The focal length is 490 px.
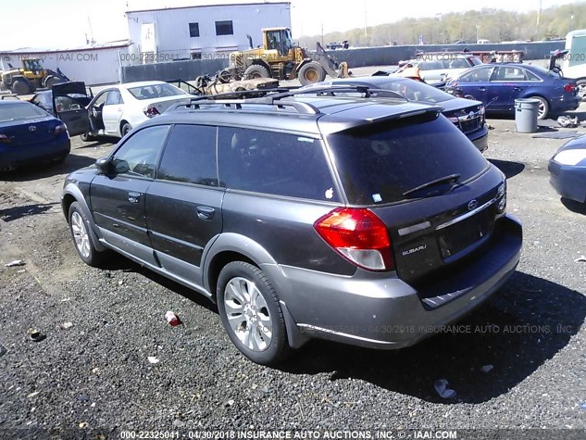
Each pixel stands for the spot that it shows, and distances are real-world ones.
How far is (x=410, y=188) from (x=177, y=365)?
6.64ft

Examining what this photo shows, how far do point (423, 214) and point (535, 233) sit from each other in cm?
325

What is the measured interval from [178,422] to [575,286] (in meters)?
3.40

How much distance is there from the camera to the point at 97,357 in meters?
3.62

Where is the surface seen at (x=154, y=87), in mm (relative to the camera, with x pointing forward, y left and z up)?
(12696, 3620, 3452)

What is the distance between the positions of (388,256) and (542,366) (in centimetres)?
140

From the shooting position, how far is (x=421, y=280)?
9.39 feet

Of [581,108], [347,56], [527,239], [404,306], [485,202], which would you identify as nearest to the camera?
[404,306]

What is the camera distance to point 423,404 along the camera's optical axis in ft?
9.57

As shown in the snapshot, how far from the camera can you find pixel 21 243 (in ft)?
21.0

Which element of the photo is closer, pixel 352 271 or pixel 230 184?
pixel 352 271

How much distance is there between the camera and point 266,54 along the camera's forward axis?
28477 mm

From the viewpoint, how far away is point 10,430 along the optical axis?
290cm

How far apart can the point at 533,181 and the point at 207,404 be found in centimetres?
654

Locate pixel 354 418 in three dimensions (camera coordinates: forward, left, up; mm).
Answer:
(2841, -357, -1155)

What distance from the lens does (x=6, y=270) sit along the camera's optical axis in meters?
5.53

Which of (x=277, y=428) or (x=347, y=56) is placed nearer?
(x=277, y=428)

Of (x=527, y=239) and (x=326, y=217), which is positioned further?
(x=527, y=239)

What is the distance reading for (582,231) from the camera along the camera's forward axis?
17.9 feet

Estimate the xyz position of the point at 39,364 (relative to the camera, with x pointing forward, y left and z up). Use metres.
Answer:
(3.57, 1.86, -1.06)

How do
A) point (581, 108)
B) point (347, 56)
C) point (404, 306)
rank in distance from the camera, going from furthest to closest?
1. point (347, 56)
2. point (581, 108)
3. point (404, 306)

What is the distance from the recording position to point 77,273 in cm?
522

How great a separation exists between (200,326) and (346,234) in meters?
1.80
